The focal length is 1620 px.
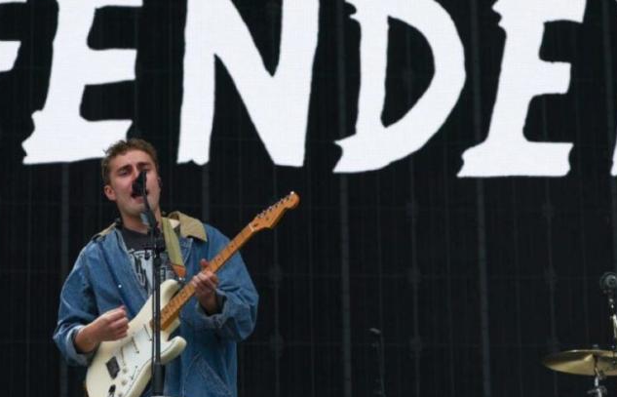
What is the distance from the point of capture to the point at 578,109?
17005 millimetres

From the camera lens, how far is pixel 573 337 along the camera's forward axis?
54.4 ft

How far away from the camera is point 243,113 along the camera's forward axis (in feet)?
54.6

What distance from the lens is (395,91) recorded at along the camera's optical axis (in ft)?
55.3

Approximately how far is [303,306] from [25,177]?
10.1ft

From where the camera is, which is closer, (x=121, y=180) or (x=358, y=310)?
(x=121, y=180)

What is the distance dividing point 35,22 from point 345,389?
4.90 m

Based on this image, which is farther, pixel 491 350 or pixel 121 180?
pixel 491 350

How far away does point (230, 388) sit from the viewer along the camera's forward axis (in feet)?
28.4

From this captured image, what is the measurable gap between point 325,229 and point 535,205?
2.21 metres

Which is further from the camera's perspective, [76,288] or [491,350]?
[491,350]

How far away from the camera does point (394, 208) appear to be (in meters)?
16.6

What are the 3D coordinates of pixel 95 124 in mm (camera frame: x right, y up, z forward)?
(-2163, 751, 16436)

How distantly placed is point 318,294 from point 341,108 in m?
1.93

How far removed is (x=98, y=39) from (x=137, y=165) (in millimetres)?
7973

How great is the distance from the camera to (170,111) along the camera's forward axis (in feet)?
54.4

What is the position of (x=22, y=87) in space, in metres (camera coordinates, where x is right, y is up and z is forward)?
(-2.90, 1.13, 16.49)

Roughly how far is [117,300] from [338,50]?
8.43 m

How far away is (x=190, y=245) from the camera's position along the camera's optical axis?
8.96 meters

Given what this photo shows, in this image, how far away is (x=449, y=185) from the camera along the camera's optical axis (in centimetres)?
1670

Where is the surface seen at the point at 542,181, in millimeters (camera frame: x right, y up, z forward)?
(2434, 172, 16848)
